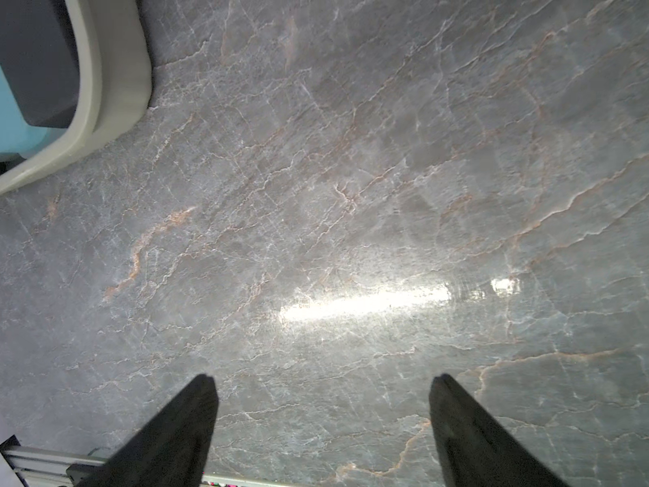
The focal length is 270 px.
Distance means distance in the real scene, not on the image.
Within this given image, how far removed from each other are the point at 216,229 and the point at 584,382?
287mm

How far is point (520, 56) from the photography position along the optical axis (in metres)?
0.15

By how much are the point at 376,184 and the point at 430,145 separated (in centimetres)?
3.9

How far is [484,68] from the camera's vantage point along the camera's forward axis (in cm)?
15.2

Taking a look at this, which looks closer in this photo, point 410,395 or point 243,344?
point 410,395

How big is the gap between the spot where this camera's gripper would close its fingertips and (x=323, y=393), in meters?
0.17

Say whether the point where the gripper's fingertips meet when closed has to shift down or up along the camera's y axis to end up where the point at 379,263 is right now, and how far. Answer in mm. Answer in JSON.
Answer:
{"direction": "up", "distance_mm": 35}

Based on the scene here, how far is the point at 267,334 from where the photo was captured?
0.25 meters

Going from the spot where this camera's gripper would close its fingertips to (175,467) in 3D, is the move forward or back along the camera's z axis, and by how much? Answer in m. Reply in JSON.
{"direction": "back", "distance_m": 0.019}

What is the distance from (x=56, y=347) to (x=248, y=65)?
0.42m

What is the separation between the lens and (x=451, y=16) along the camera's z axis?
0.15 meters

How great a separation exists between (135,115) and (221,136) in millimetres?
64

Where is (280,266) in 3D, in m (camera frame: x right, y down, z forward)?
(-0.037, 0.017, 0.224)

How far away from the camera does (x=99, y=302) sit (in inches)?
11.88

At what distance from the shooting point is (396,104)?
0.550ft

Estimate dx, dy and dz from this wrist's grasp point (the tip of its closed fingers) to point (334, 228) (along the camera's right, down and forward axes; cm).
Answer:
(0.9, -6.0, 10.6)

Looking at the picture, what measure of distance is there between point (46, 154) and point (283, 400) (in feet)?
0.86

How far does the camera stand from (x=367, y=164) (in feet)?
0.60

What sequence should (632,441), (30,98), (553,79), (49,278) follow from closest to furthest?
(553,79) → (30,98) → (632,441) → (49,278)

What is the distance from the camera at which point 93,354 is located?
335 mm

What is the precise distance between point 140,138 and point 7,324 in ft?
1.23

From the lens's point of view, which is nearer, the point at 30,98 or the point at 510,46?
the point at 510,46

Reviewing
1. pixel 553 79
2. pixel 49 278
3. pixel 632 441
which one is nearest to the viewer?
pixel 553 79

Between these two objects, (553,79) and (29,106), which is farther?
(29,106)

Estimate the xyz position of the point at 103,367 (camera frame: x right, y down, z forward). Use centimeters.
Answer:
(-27.6, 14.4, 33.7)

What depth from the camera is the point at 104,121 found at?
174 mm

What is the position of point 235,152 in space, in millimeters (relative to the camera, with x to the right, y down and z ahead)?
(-67, -64, 205)
